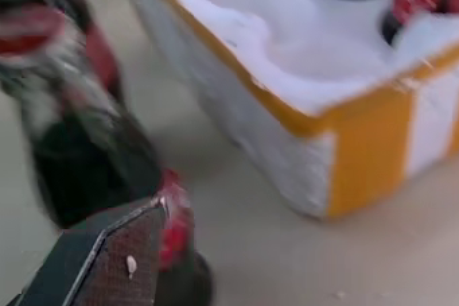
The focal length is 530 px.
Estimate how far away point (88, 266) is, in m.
0.069
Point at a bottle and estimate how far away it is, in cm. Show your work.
Pixel: (96, 162)
Edge pixels: (46, 210), (150, 140)
Span in the image = sqrt((150 - 46)^2 + (210 - 140)^2) = 125 px
True span ≈ 4.5 cm
Depth = focal length * true span / span in the image = 530 * 4.5 / 125 = 19.1 cm
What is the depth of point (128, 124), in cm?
18.9
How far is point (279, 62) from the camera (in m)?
0.288
